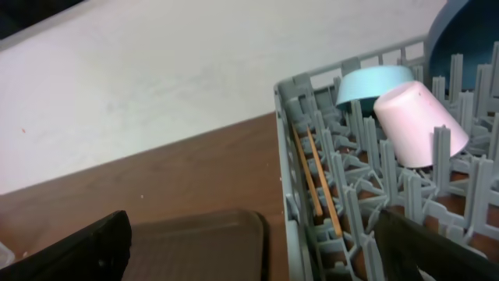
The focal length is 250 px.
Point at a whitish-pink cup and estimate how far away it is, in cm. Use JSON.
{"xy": [409, 110], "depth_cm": 27.8}
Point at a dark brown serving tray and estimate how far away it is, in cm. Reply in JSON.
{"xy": [205, 247], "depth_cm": 34.7}
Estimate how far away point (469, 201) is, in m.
0.224
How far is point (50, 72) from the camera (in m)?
0.613
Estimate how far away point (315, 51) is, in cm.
55.5
